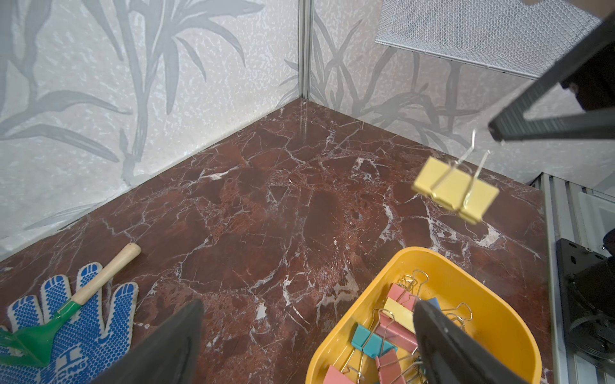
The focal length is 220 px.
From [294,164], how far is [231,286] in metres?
0.288

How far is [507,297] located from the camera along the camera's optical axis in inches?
12.93

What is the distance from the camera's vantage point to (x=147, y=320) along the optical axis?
28.9cm

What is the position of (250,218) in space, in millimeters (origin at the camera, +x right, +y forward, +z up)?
(-105, 408, -50)

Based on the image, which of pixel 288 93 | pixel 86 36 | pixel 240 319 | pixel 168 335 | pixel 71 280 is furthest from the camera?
pixel 288 93

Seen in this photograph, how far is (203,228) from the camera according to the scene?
0.390 metres

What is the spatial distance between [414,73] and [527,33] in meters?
0.220

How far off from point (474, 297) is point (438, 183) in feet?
0.695

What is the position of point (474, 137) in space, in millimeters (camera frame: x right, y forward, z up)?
(456, 584, 134)

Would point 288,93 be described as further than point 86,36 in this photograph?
Yes

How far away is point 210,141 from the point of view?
593 mm

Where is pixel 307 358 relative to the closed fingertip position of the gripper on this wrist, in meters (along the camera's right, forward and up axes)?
(0.002, 0.174, -0.147)

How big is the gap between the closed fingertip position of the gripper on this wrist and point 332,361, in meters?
0.224

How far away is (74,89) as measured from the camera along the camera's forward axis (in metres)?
0.354

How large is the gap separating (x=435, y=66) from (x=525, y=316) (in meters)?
0.530

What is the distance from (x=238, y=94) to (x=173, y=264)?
454 millimetres

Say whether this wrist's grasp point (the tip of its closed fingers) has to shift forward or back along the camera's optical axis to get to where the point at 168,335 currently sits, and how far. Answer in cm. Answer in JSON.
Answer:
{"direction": "back", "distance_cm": 2.0}

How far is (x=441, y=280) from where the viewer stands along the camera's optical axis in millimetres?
307

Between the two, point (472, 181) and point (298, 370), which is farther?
point (298, 370)

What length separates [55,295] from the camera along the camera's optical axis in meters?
0.299

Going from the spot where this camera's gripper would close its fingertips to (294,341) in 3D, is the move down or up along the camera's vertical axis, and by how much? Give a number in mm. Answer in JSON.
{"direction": "down", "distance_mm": 134}

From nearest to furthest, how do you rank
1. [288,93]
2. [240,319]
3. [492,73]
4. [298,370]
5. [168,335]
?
1. [168,335]
2. [298,370]
3. [240,319]
4. [492,73]
5. [288,93]

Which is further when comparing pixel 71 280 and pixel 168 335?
pixel 71 280

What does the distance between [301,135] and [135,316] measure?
490 mm

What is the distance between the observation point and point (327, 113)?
0.700 metres

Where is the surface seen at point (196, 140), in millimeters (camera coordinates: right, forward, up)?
(-284, 559, 122)

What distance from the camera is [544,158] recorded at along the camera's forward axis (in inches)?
20.45
